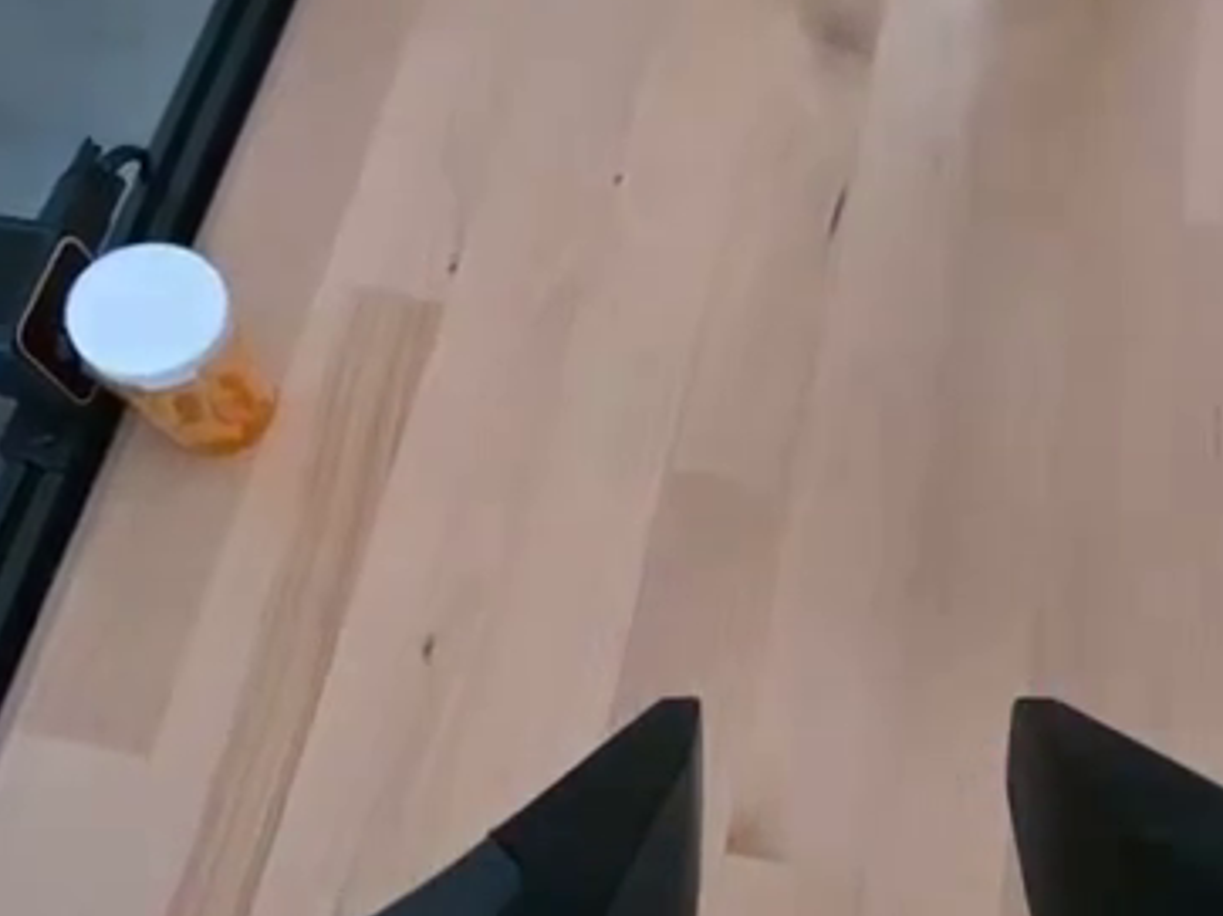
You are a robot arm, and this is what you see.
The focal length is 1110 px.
How wide does the white cap measure?
Answer:
0.046 metres
How much distance separates the camera from the white cap?
Answer:
0.328 metres
